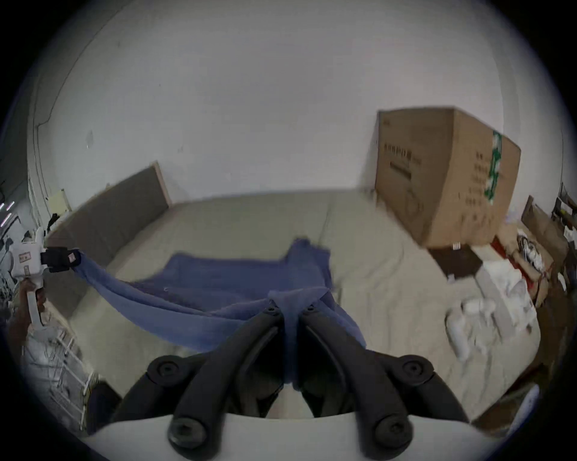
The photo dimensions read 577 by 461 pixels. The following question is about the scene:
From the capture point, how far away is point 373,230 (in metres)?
0.620

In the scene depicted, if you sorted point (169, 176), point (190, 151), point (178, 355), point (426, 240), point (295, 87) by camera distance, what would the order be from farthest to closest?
point (169, 176) → point (190, 151) → point (295, 87) → point (426, 240) → point (178, 355)

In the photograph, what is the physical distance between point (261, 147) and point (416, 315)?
1.051 metres

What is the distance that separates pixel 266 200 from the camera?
0.955 metres

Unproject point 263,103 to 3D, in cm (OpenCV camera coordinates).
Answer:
(-14.0, -71.2, 78.0)

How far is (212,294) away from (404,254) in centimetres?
60.6

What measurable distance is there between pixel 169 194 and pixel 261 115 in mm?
946

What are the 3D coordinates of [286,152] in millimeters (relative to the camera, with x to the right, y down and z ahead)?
(-9, -464, 935)

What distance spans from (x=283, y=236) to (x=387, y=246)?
0.381 metres

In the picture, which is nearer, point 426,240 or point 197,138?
point 426,240

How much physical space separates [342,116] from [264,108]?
441mm

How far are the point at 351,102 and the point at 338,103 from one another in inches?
3.13

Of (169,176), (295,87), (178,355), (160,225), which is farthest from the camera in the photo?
(169,176)

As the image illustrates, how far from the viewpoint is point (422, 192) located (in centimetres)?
49.0

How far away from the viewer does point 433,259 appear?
0.446m

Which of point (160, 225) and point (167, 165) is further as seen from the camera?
point (167, 165)

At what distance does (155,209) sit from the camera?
99.7 cm

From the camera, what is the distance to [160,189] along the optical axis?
1.046m

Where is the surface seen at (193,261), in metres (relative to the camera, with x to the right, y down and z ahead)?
(-0.342, 0.109, 0.546)

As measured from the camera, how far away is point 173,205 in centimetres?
113.6

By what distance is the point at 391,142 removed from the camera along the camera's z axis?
0.671m

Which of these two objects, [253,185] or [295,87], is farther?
[253,185]

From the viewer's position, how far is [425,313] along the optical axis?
1.004 ft
